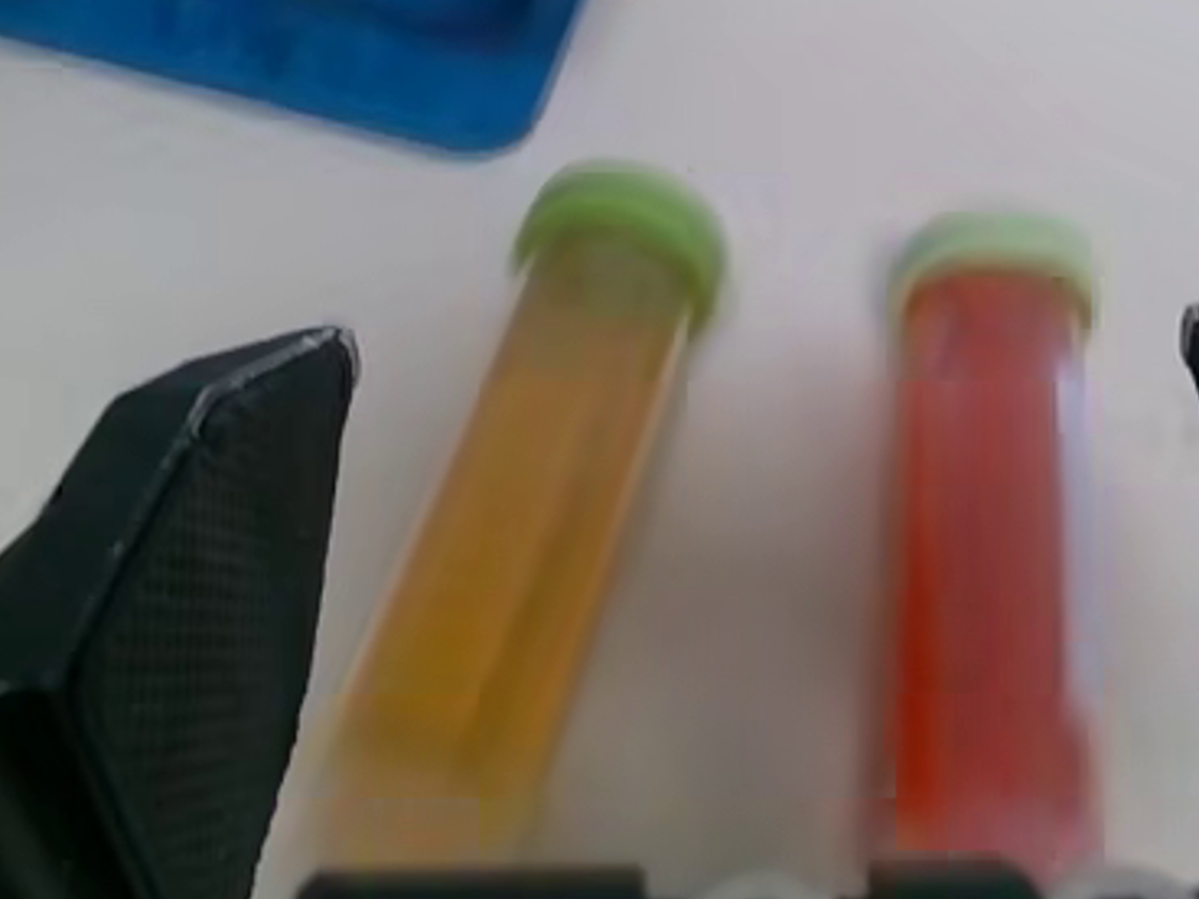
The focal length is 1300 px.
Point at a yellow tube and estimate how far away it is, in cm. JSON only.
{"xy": [467, 672], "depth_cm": 15.6}
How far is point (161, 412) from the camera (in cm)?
7.7
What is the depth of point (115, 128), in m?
0.230
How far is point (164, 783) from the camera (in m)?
0.068
